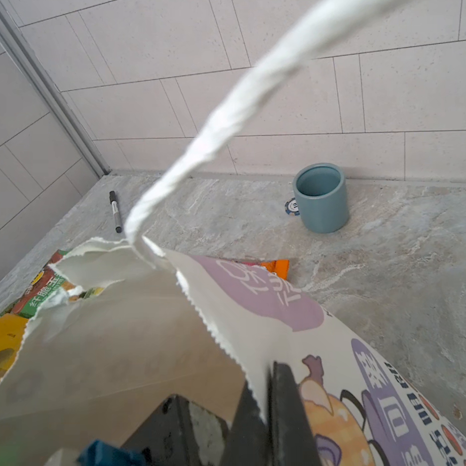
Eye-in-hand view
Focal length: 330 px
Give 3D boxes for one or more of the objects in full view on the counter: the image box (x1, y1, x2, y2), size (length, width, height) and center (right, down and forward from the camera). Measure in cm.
- blue mug: [293, 163, 349, 233], [7.2, 7.1, 7.4], [13.6, -4.9, 49.4] cm

